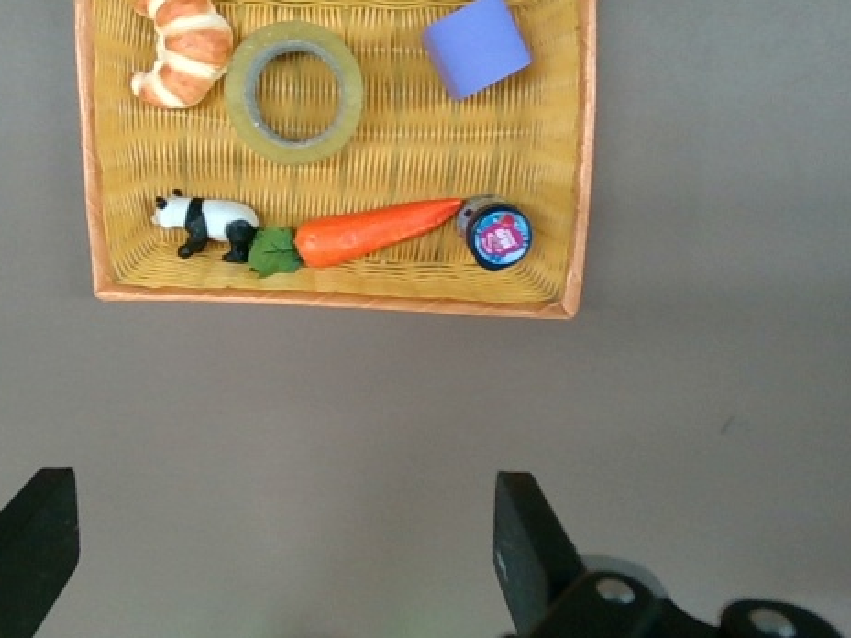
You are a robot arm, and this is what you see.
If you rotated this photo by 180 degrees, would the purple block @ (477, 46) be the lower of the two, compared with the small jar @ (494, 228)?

Yes.

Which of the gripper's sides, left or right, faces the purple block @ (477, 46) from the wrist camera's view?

Right.

